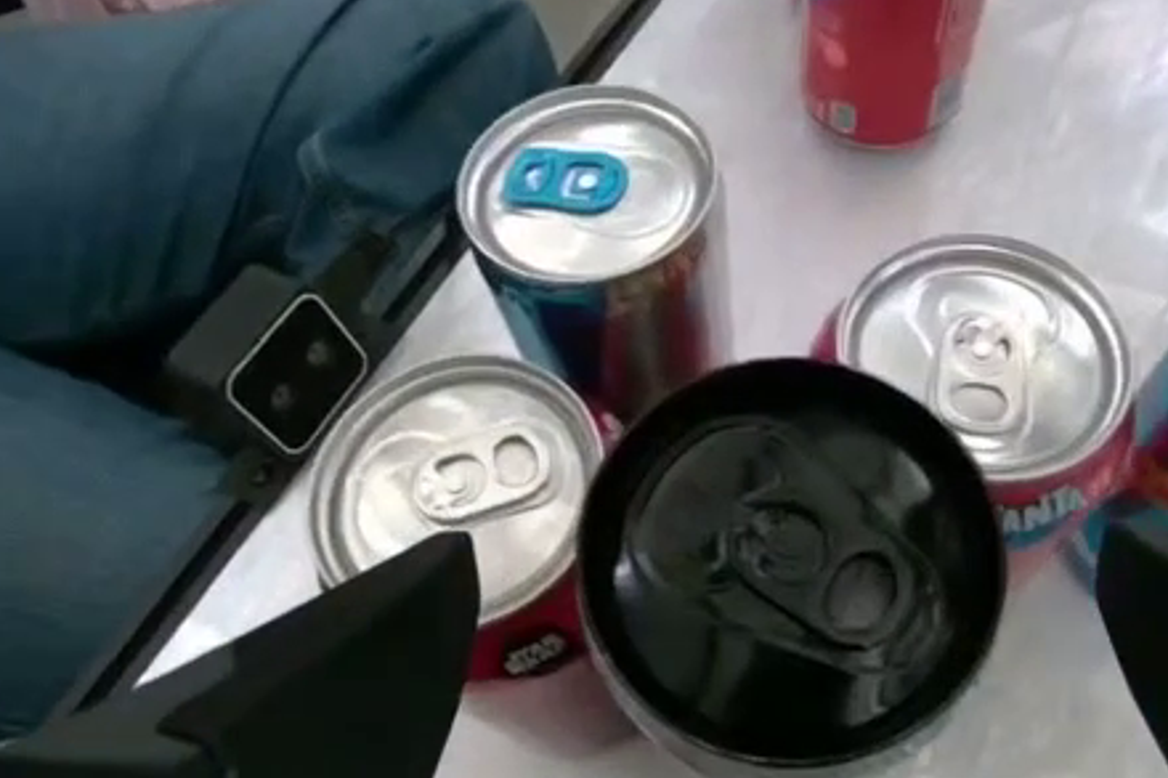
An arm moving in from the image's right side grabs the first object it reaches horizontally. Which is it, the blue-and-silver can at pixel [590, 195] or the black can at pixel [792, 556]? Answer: The black can
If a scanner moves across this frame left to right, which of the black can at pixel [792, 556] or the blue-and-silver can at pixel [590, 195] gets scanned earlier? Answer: The blue-and-silver can
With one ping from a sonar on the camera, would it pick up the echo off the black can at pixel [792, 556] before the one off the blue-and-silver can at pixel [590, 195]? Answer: Yes
